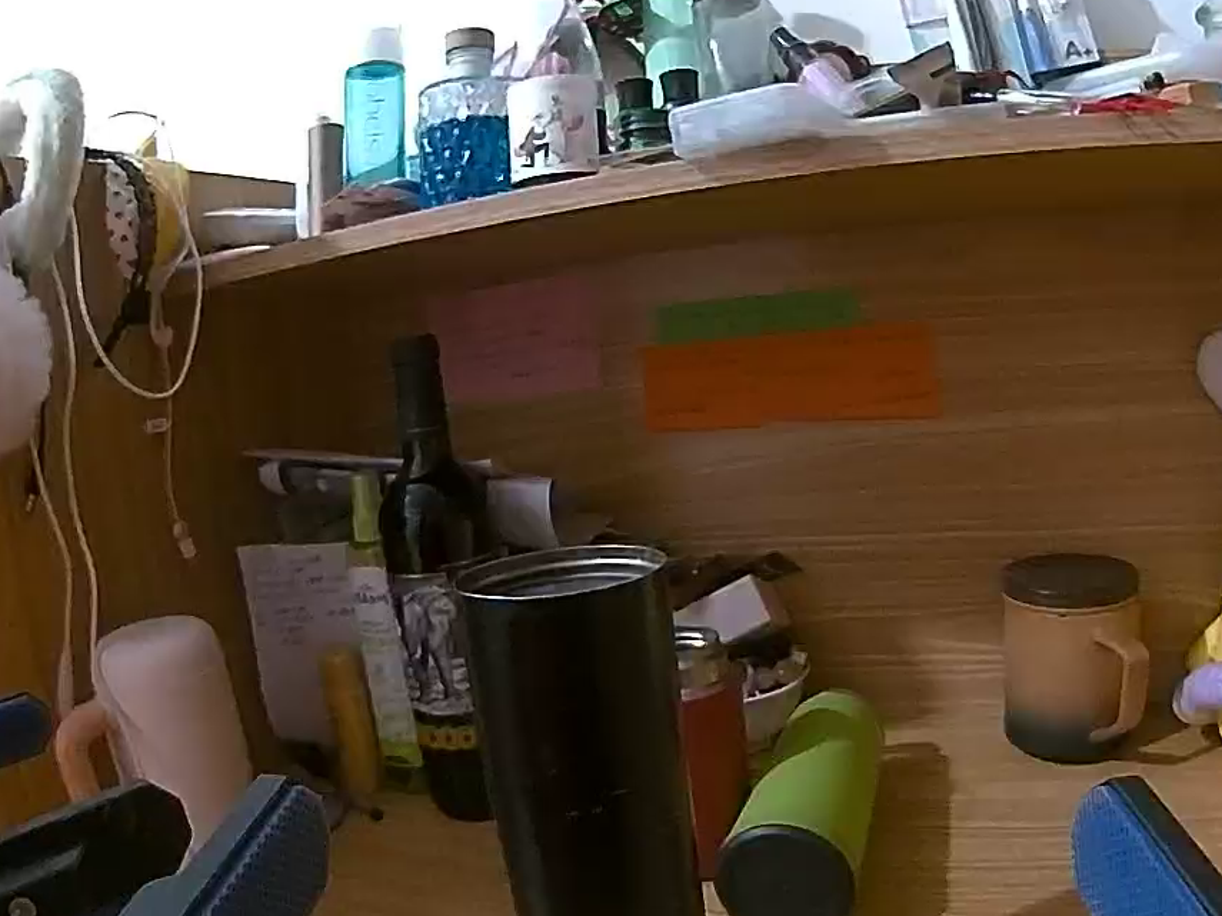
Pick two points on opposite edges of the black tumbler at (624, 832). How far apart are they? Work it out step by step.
Physical size ≈ 5.7 cm
Opposite edges: (504, 850), (691, 823)
Size in pixels = √((691 - 504)² + (850 - 823)²) = 189 px
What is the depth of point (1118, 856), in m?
0.096
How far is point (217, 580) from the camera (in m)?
0.543
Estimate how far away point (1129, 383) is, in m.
0.525
